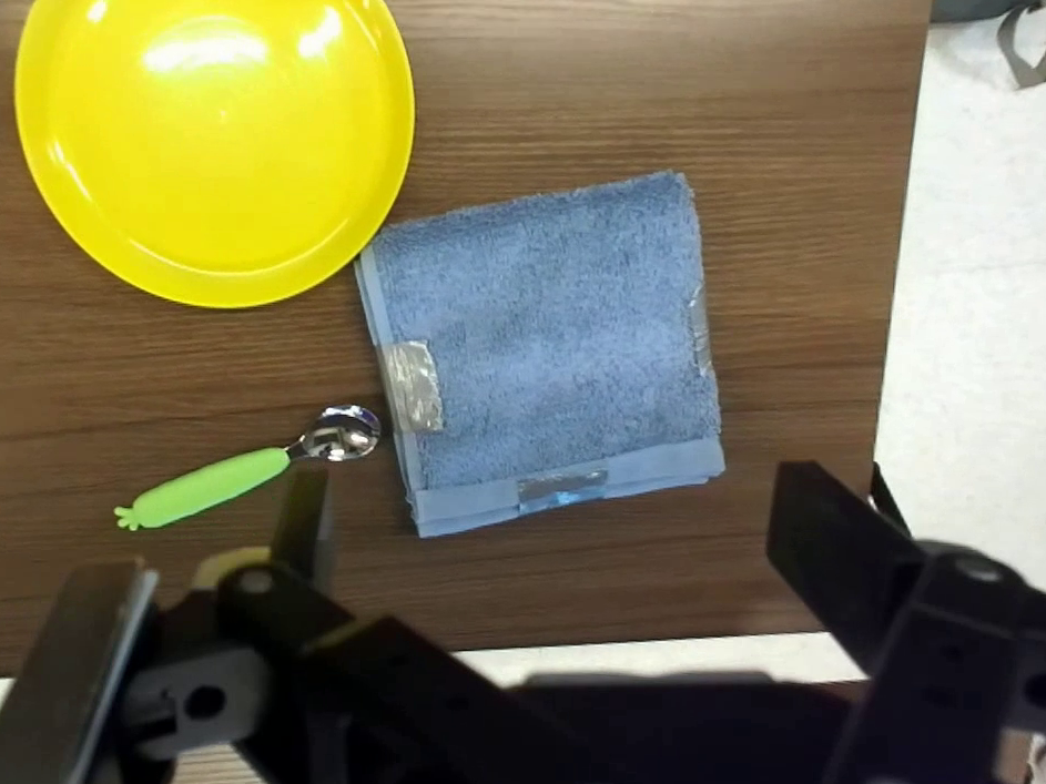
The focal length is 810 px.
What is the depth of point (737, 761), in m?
0.083
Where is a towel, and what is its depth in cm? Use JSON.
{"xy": [557, 309], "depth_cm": 42.7}
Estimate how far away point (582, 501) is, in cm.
48.2
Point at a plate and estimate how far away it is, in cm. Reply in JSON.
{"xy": [215, 156], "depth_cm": 41.0}
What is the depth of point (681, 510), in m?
0.487
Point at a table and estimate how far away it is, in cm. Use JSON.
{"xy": [803, 333], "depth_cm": 45.7}
